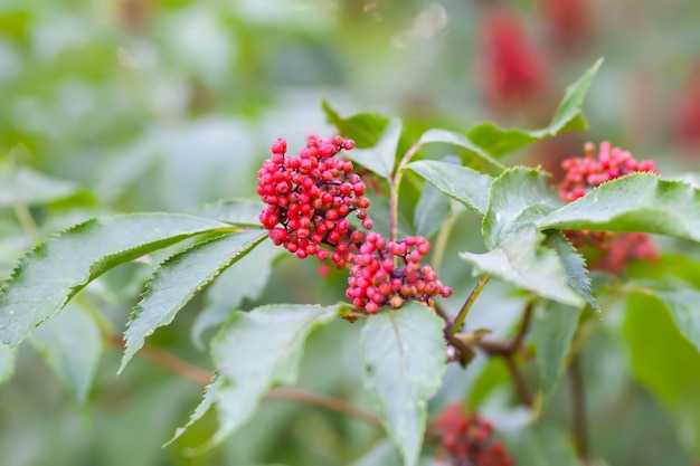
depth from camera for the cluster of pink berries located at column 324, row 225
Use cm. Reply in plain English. Seen from the camera, the cluster of pink berries located at column 324, row 225 lies at a depth of 44.3 centimeters.
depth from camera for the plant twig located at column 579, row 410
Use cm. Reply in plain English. Seen from the camera, the plant twig located at column 579, row 410 lies at a depth of 61.7 centimeters.
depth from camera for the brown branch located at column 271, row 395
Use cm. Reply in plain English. Seen from the camera, the brown branch located at column 271, row 395 lies at a depth of 62.6 centimeters.
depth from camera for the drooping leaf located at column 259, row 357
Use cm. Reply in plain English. Seen from the camera, the drooping leaf located at column 259, row 357 lies at a depth of 39.1 centimeters.
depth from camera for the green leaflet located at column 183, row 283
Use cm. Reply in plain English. Seen from the camera, the green leaflet located at column 183, row 283 lies at a depth of 43.5 centimeters.
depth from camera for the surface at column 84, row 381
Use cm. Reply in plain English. Seen from the camera, the surface at column 84, row 381 lies at a depth of 55.6 centimeters.
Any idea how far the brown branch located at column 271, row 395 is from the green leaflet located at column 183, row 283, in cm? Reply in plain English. The actual distance between the brown branch located at column 271, row 395 and the green leaflet located at column 183, row 283 is close to 20.1 centimeters.
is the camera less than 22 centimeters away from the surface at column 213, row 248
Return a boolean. False
